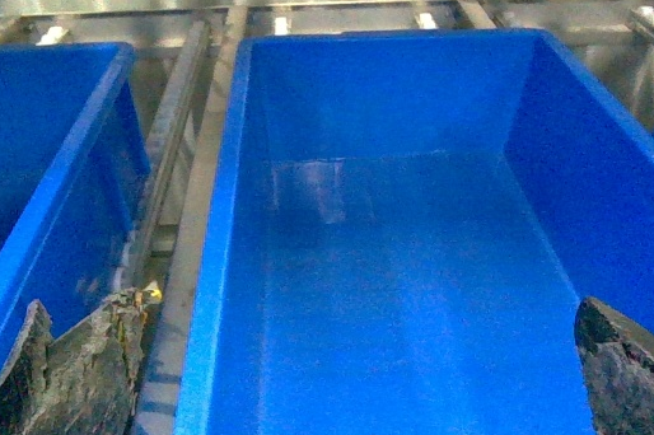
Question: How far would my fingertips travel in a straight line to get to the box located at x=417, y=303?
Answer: about 0.432 metres

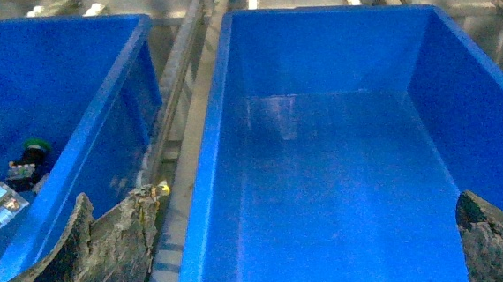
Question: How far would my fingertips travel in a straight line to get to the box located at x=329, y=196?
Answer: about 0.430 metres

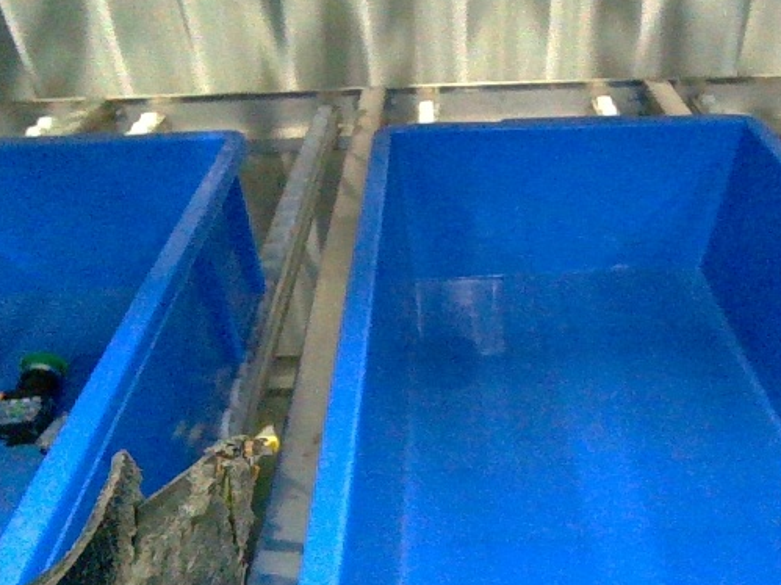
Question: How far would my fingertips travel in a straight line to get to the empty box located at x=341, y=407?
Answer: about 0.254 metres

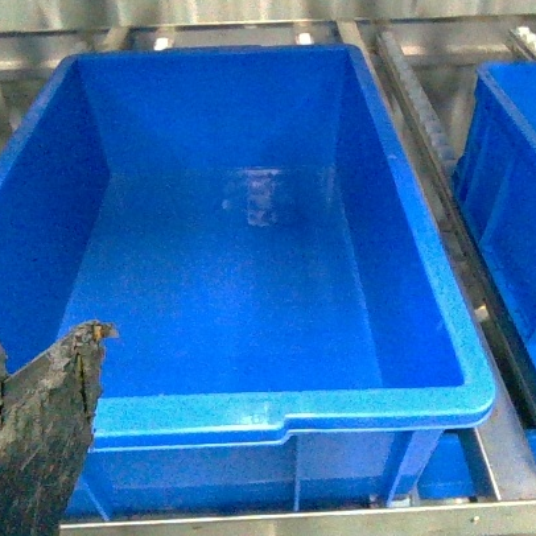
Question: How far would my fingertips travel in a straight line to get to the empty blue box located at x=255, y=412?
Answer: about 0.188 metres

